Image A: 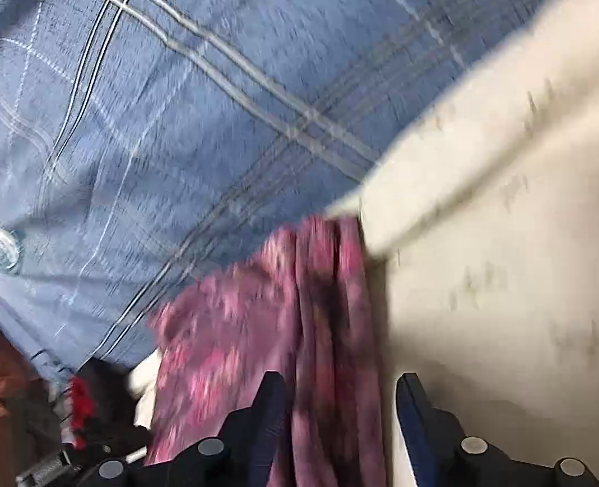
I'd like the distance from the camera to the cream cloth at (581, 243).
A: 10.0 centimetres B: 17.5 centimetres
A: 10.0 centimetres
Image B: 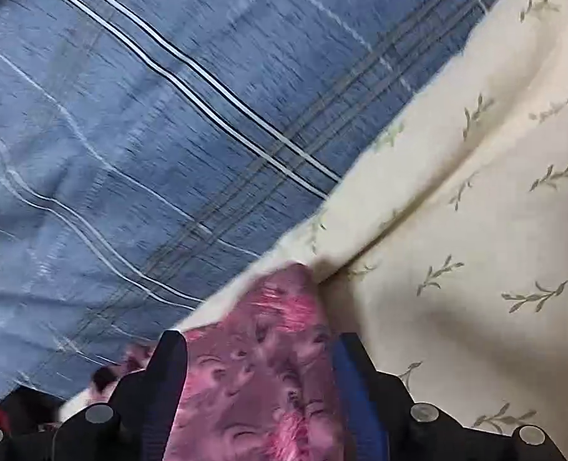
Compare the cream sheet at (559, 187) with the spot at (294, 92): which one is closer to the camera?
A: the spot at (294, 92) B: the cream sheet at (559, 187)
B: the cream sheet at (559, 187)
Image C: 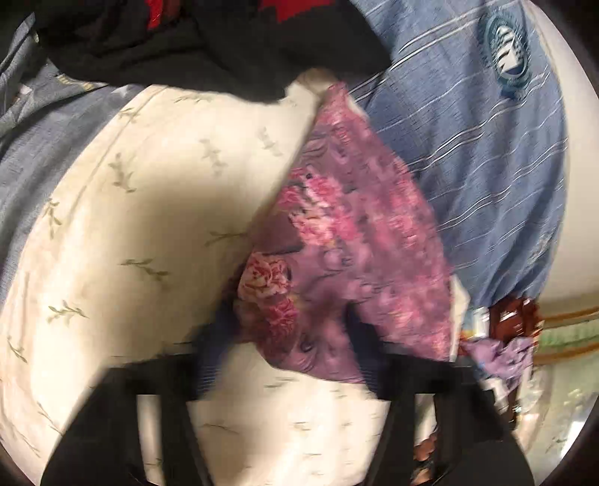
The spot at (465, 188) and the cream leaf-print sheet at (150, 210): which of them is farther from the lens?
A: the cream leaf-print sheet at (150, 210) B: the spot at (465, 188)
B: the spot at (465, 188)
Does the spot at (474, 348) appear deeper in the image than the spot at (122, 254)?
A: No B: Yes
B: Yes
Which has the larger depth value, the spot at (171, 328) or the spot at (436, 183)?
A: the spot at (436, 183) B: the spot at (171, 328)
A: the spot at (436, 183)
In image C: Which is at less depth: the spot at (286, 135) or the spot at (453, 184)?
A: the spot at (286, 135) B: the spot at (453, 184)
A: the spot at (286, 135)
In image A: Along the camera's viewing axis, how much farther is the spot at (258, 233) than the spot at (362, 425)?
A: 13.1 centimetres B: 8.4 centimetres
A: 13.1 centimetres
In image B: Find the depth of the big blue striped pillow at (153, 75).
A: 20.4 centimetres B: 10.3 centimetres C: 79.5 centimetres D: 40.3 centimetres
A: 20.4 centimetres
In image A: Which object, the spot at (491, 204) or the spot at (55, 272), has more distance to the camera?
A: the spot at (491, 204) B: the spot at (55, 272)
B: the spot at (55, 272)
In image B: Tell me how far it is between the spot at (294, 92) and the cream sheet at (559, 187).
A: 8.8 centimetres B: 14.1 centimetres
B: 14.1 centimetres
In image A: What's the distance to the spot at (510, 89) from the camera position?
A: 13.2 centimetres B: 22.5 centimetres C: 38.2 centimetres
A: 13.2 centimetres
